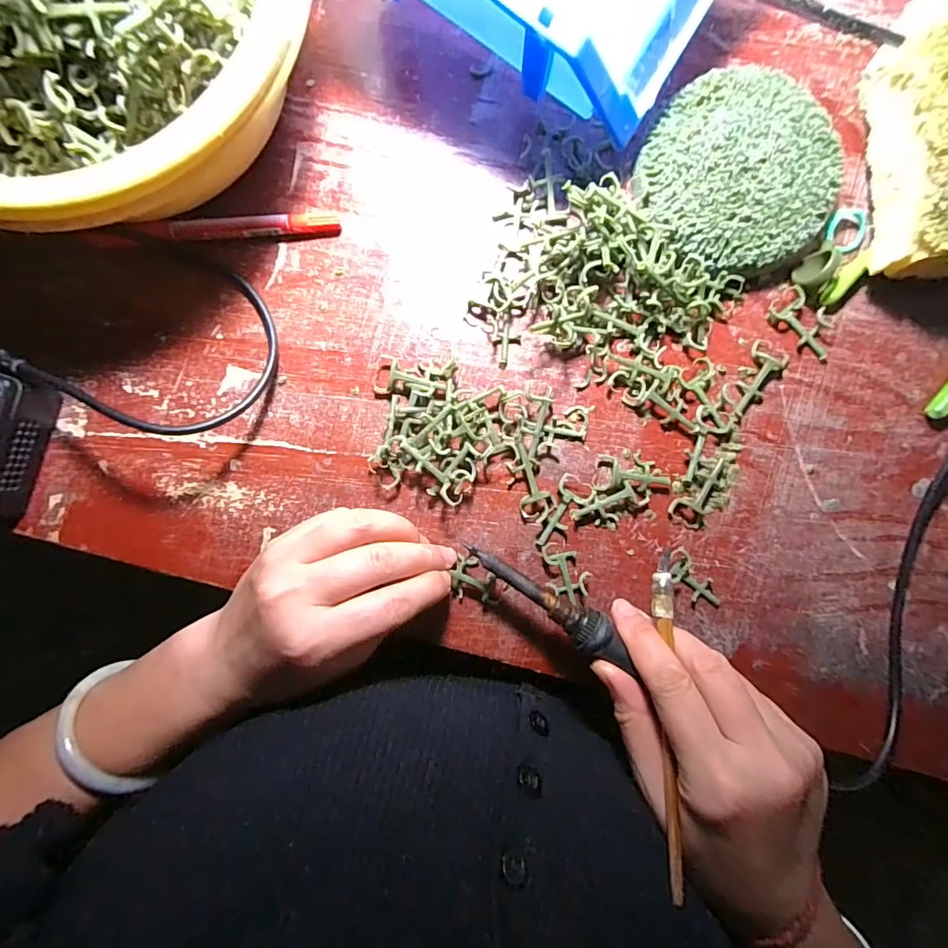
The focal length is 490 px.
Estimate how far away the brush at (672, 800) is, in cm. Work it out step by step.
Edge pixels: (661, 559), (672, 903)
Physical span across the line of sight ≈ 16.6 cm
Span in pixels = √((672 − 661)² + (903 − 559)²) = 344 px
Depth = focal length × physical span / span in pixels = 490 × 16.6 / 344 = 23.6 cm
